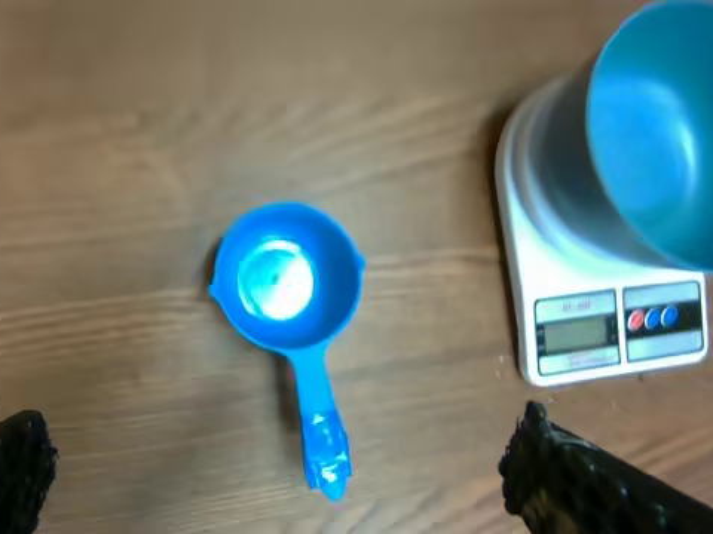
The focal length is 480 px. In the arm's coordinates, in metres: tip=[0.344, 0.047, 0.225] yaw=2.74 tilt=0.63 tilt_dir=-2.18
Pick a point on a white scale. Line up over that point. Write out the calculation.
White scale: pixel (608, 312)
Where the gripper would land: (233, 372)
Gap right in the image: about 0.272 m
Gap up in the image: about 0.044 m
Image right, in the arm's axes = (cos(yaw), sin(yaw)) = (cos(2.74), sin(2.74)) = (-0.920, 0.391)
Image up, in the arm's axes = (-sin(yaw), cos(yaw)) = (-0.391, -0.920)
Move = gap right * image right + gap up * image up = 0.272 * (-0.920, 0.391) + 0.044 * (-0.391, -0.920) = (-0.267, 0.066) m
Target = tip + move = (0.344, 0.047) + (-0.267, 0.066) = (0.077, 0.113) m
Distance to move = sqrt((-0.267)^2 + 0.066^2) = 0.275 m
Lined up before the move (within 0.02 m)? 0.275 >= 0.02, so no
